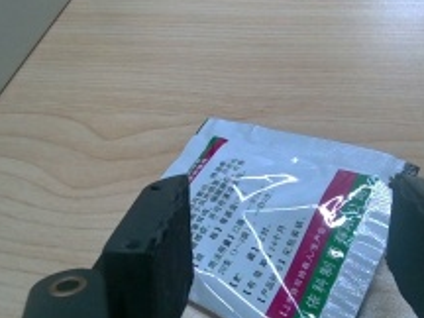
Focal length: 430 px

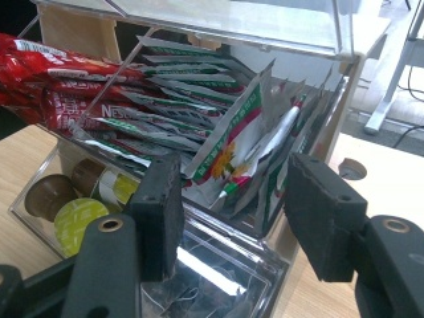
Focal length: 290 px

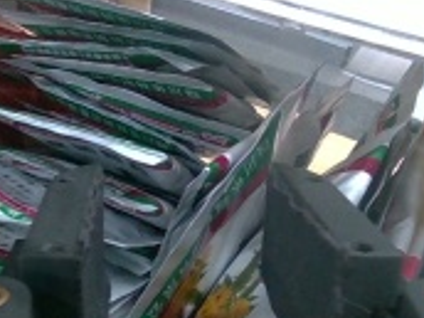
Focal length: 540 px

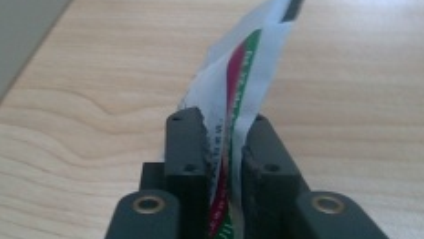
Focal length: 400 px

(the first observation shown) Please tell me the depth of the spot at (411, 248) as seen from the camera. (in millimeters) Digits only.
82

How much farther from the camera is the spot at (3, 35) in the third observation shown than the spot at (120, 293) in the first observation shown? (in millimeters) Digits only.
83

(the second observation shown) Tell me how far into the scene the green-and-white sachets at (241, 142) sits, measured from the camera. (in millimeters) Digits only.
151

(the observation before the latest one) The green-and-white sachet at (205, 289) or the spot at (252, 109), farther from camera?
spot at (252, 109)

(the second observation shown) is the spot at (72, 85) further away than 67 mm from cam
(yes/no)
yes

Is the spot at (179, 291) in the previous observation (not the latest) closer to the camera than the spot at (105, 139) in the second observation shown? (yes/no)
yes

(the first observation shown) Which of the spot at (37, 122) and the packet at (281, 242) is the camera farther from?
spot at (37, 122)

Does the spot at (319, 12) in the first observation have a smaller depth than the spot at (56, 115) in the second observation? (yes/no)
no

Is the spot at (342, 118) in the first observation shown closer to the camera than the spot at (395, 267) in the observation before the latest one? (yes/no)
no

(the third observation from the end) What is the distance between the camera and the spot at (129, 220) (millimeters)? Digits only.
69

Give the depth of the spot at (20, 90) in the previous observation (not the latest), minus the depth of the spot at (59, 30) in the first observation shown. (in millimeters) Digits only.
-87

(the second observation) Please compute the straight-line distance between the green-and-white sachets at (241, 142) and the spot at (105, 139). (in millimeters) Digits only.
90

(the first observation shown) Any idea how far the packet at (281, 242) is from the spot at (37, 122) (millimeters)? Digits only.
129

